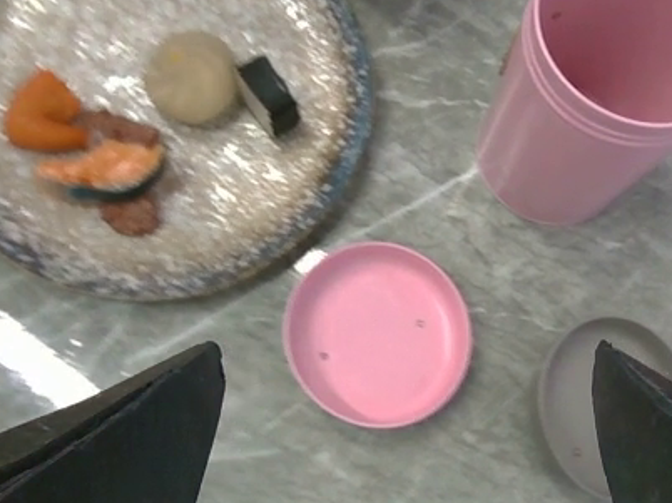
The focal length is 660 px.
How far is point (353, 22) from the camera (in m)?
0.44
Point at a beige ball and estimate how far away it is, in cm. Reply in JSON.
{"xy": [189, 77], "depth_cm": 39.1}
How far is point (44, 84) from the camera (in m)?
0.40
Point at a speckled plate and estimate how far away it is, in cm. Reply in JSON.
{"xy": [59, 2], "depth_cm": 43.2}
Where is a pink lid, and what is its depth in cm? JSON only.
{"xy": [378, 340], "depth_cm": 41.0}
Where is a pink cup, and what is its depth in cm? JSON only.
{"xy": [627, 57], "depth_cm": 40.3}
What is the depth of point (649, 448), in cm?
10.9
